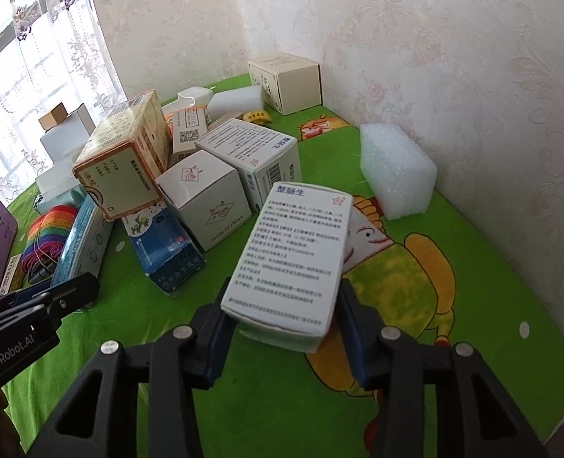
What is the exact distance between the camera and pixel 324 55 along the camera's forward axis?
0.215 meters

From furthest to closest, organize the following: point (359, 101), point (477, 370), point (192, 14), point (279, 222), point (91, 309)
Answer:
point (192, 14) > point (359, 101) > point (91, 309) > point (279, 222) > point (477, 370)

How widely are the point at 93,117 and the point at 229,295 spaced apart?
833mm

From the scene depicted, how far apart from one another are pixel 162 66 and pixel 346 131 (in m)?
0.335

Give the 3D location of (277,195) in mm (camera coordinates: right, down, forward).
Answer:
(-2, -15, 116)

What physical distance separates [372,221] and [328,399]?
0.109 m

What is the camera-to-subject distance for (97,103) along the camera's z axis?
0.556 m

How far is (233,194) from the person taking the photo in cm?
14.8

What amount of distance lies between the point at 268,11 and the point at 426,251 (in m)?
0.343

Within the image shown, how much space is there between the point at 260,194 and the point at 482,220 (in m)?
0.153

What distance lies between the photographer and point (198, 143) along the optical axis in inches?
6.64

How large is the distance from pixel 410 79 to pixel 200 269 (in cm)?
19.2

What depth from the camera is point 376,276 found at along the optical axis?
13.2 cm

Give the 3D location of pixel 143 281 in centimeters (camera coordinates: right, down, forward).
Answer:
(-9.2, 3.6, 15.0)

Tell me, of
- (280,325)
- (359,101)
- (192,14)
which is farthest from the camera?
(192,14)

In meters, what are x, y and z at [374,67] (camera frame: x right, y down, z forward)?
(0.074, -0.130, 0.166)

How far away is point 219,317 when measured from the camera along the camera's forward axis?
0.090m

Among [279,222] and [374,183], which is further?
[374,183]

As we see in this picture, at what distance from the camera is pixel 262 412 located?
9.6 centimetres

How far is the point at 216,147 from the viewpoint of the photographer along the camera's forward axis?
0.160 m

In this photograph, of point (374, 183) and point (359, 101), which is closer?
point (374, 183)

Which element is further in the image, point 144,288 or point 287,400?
point 144,288

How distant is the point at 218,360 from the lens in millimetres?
78
